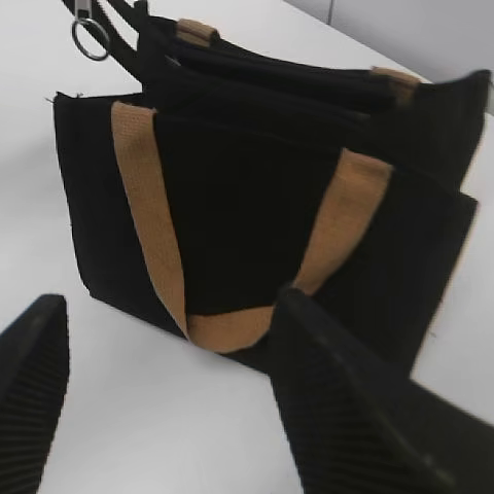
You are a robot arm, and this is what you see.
How far is the bag @ x=231, y=192 from where the picture was taken (cm)? Answer in a sentence. Answer: In this image, the depth of the bag @ x=231, y=192 is roughly 27.3 centimetres.
How far should the hand move laterally to line up with the bag @ x=231, y=192 (cm)? Answer in a sentence. Answer: Lining my fingers up with the bag @ x=231, y=192 takes a sideways move of 3.6 centimetres to the right.
